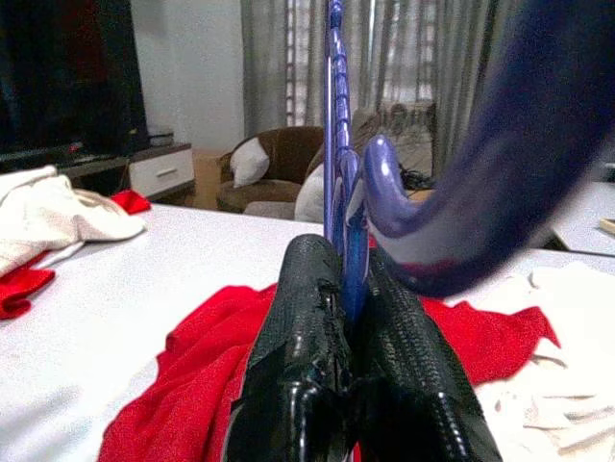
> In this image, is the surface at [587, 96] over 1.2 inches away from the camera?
Yes.
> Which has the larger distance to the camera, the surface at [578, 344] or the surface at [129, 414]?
The surface at [578, 344].
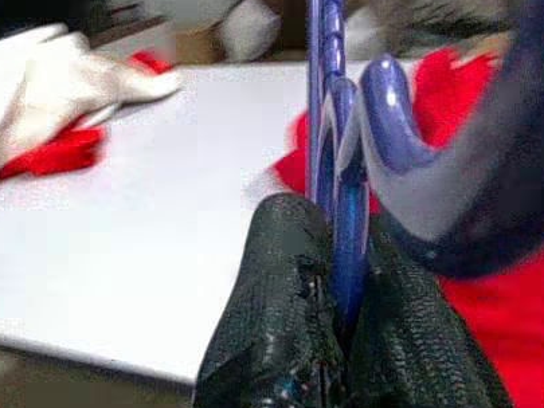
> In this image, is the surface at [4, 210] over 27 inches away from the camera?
No.
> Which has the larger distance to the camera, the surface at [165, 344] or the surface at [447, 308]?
The surface at [165, 344].
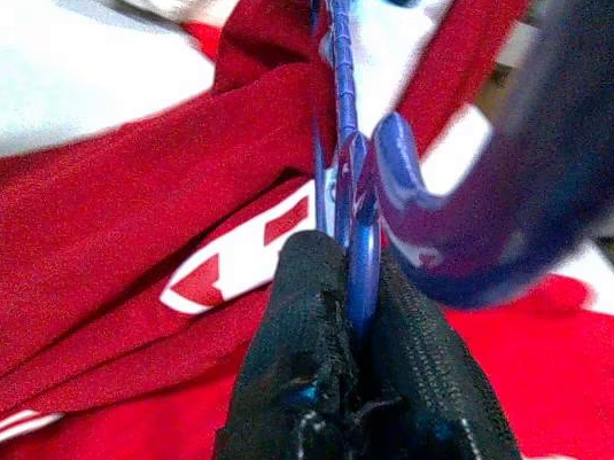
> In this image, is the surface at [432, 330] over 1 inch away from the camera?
Yes.
